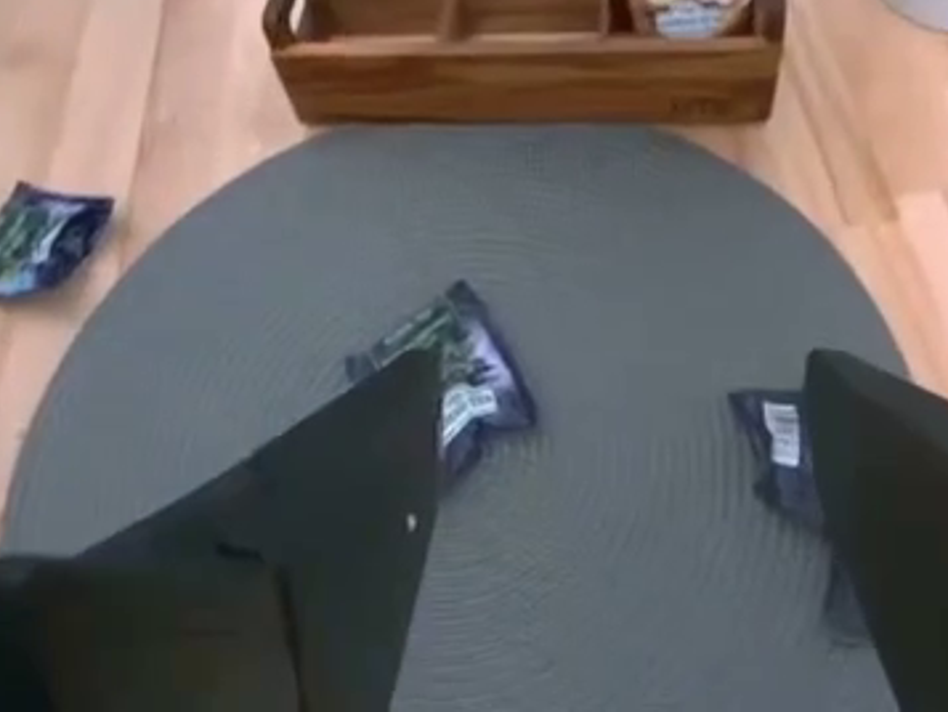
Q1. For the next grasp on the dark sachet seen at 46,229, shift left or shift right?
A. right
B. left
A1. B.

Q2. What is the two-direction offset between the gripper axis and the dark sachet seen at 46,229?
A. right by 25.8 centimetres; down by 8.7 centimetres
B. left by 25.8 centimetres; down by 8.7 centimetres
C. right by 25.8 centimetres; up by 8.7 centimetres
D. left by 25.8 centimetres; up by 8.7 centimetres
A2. B.

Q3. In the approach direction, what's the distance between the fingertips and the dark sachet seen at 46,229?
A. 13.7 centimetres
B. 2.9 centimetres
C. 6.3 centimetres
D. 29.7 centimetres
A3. D.

